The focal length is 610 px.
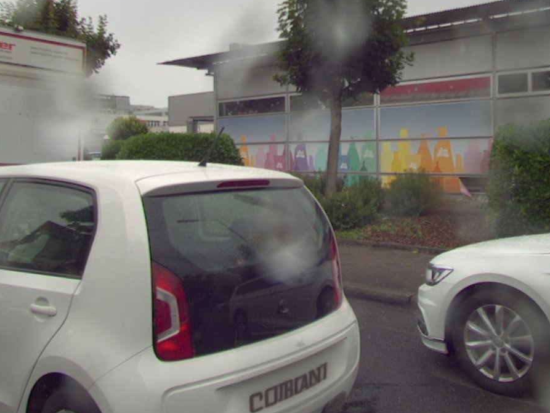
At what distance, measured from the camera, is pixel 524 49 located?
50.4 ft

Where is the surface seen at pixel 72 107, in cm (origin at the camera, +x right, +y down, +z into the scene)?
(-369, -176, 1120)

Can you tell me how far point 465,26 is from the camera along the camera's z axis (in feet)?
53.0

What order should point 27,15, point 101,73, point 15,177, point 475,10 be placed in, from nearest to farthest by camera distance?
point 15,177, point 101,73, point 475,10, point 27,15

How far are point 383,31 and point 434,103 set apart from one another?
552cm

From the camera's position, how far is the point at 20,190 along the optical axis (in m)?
2.99

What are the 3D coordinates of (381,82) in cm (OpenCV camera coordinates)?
(227, -257, 1284)

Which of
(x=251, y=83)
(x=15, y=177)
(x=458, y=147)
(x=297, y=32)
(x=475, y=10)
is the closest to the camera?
(x=15, y=177)

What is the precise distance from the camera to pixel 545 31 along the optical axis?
14.9m

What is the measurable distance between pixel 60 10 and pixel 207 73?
5.90 metres

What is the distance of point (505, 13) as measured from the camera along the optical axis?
1534 centimetres

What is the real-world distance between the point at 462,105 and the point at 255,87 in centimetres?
824

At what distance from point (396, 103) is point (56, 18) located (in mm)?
11509

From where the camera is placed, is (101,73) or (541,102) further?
(541,102)

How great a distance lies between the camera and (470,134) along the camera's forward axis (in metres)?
16.6

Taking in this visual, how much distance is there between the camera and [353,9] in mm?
11429

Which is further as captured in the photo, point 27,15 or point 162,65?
point 162,65

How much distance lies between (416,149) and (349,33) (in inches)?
279

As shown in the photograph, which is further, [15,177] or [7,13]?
[7,13]

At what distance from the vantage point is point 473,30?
16.2 meters

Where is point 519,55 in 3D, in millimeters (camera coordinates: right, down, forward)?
(6312, -3759, 15451)

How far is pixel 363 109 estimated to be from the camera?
18.9 meters

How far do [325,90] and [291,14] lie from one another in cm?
173
